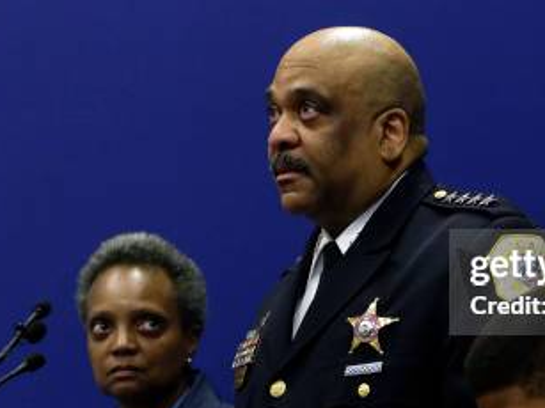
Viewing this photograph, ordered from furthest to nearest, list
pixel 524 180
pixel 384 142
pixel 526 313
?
pixel 524 180, pixel 384 142, pixel 526 313

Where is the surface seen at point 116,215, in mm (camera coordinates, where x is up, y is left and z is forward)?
(-29, 391, 8871)

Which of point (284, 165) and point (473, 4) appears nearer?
point (284, 165)

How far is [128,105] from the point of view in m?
8.98

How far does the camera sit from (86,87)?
8994mm

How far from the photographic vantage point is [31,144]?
897 cm

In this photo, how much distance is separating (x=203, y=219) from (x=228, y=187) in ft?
0.33

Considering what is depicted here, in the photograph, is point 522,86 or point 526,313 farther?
point 522,86

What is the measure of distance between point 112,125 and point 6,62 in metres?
0.33

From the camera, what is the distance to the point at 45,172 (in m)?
8.95

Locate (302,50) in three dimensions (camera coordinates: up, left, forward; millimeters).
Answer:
(265, -52, 6099)

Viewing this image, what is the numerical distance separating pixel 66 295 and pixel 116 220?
0.76 feet

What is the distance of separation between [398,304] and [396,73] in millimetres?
708

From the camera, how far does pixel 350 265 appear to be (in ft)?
18.9

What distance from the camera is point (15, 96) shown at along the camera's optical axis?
29.6ft

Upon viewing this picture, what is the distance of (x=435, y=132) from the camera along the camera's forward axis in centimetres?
869

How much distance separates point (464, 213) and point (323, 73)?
44 cm

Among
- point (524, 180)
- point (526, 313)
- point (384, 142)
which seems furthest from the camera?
point (524, 180)

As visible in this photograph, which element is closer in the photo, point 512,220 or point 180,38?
point 512,220

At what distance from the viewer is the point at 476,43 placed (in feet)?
28.7

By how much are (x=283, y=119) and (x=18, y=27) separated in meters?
3.11

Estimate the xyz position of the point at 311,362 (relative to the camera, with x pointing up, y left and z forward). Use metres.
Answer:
(-0.25, -0.06, 5.57)

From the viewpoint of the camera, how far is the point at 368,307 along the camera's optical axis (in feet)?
18.2
